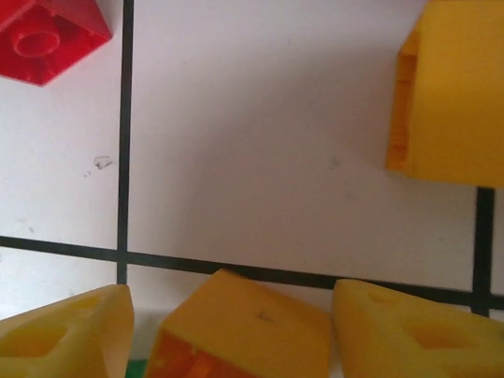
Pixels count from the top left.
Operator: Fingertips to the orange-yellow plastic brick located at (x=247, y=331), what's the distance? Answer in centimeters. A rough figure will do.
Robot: 2 cm
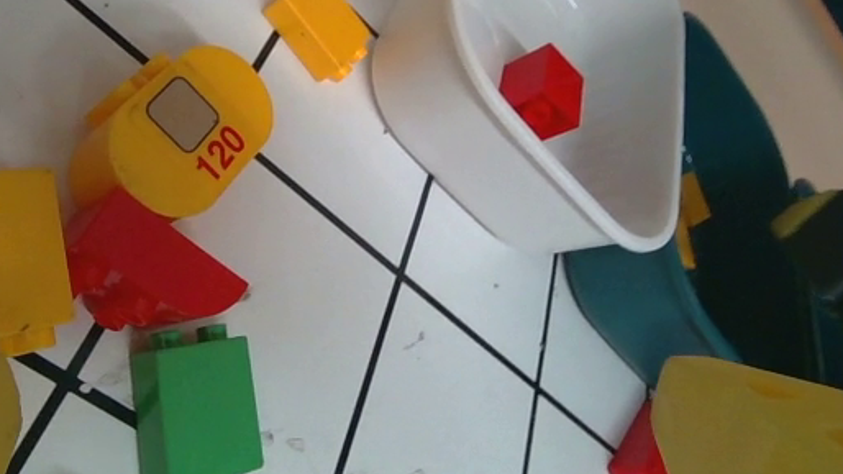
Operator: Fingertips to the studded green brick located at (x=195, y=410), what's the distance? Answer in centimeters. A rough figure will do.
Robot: 10 cm
